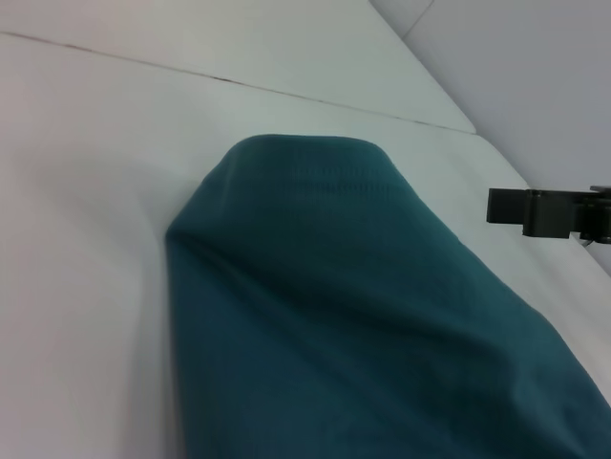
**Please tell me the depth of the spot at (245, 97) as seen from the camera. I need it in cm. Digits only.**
41.5

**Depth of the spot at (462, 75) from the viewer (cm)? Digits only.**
81.1

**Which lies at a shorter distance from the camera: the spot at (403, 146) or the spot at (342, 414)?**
spot at (342, 414)

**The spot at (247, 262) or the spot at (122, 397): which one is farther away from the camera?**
spot at (247, 262)

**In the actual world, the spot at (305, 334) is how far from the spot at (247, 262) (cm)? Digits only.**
4.1

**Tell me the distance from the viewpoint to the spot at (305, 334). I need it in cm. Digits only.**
25.9

